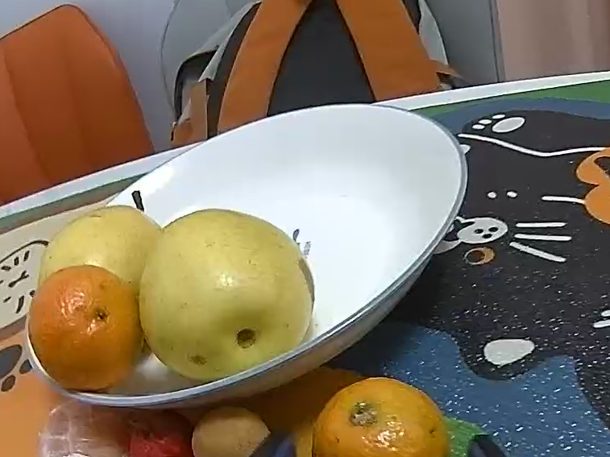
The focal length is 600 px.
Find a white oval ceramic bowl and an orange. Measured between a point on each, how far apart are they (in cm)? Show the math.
White oval ceramic bowl: pixel (364, 184), depth ~ 28.6 cm
Orange: pixel (378, 436), depth ~ 15.2 cm
Difference in the image plane ~ 9.1 cm
Depth difference = 28.6 - 15.2 = 13.4 cm
Total distance = sqrt(difference in the image plane**2 + depth difference**2) = sqrt(9.1**2 + 13.4**2) = 16.2 cm
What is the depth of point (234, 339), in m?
0.177
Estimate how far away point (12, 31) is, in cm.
91.2
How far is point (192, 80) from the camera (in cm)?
72.3
